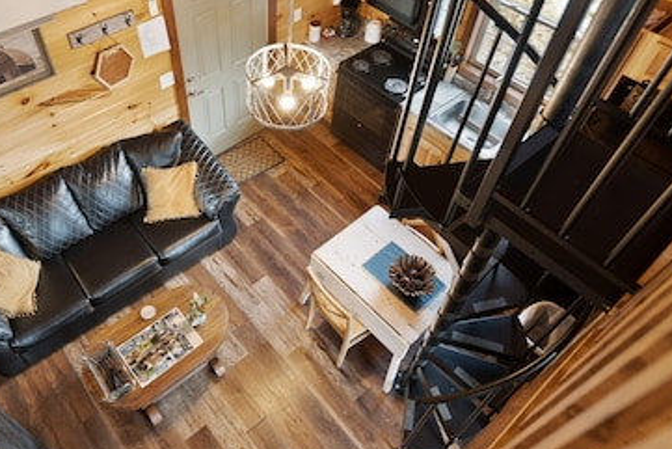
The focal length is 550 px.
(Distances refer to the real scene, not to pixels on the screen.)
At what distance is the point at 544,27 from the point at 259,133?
274cm

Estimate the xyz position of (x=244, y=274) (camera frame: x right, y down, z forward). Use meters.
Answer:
(-0.77, 0.40, 4.50)

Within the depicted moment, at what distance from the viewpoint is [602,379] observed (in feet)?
3.07

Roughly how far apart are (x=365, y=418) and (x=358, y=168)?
2.30 meters

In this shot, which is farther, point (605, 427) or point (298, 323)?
point (298, 323)

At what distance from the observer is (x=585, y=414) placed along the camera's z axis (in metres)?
0.79

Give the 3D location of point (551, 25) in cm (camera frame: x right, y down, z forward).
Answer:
(150, -142, 399)

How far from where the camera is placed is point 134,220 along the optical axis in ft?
14.0

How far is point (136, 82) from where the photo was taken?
4110 millimetres

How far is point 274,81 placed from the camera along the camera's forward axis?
2528 mm

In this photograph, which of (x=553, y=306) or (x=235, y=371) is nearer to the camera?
(x=553, y=306)

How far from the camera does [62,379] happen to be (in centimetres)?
384

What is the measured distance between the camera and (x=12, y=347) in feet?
11.6

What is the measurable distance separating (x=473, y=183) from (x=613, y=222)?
40cm

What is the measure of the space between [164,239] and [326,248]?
4.31 ft

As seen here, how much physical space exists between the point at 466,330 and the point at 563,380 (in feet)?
5.40

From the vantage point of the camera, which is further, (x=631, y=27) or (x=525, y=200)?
(x=525, y=200)

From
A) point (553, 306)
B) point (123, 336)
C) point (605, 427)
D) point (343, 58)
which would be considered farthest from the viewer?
point (343, 58)

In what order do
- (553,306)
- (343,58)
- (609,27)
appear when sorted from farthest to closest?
(343,58), (553,306), (609,27)

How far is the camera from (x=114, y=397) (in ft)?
11.2

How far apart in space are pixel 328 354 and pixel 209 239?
1.29 meters

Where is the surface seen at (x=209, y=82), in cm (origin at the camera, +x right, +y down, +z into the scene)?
(-112, -124, 465)

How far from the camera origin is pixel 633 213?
172 centimetres
